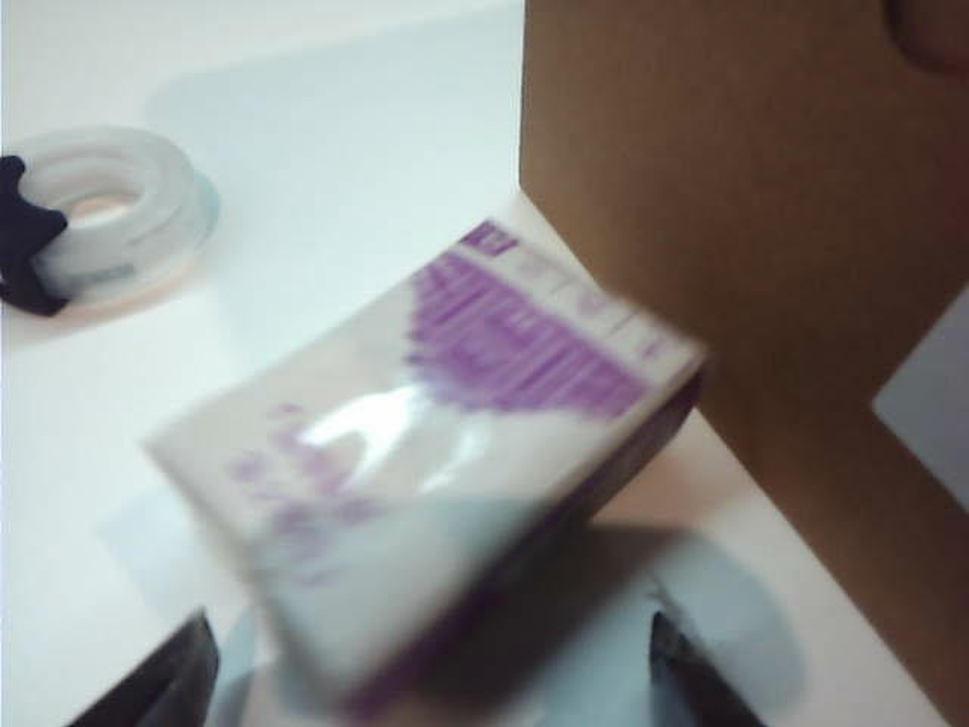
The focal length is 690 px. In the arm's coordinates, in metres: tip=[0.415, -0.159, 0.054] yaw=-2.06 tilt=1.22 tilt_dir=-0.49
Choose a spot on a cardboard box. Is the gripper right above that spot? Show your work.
Cardboard box: at (725, 227)
Where the gripper would land: (430, 640)
Error right in the image ≈ 0.047 m
Error up in the image ≈ 0.061 m
Image right, in the arm's axes = (cos(yaw), sin(yaw)) = (cos(-2.06), sin(-2.06)) = (-0.470, -0.883)
Image up, in the arm's axes = (-sin(yaw), cos(yaw)) = (0.883, -0.470)
Move = error right × image right + error up × image up = 0.047 × (-0.470, -0.883) + 0.061 × (0.883, -0.470) = (0.032, -0.070) m
New position = tip + move = (0.415, -0.159) + (0.032, -0.070) = (0.447, -0.229) m
Distance to move = √(0.032² + (-0.070)²) = 0.077 m
Lined up (within 0.02 m)? 0.077 ≥ 0.02, so no
